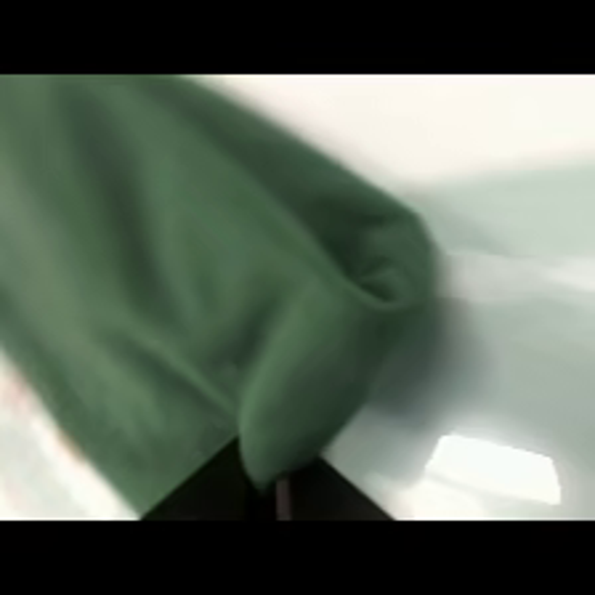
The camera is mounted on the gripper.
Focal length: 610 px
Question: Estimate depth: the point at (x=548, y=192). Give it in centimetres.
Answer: 11.0 centimetres

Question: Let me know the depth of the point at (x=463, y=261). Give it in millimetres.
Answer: 131 millimetres

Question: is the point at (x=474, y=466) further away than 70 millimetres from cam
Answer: Yes

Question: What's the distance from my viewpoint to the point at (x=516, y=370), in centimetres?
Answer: 13.2 centimetres

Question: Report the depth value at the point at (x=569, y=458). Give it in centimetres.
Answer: 13.0 centimetres

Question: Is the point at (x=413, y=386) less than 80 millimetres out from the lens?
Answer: No

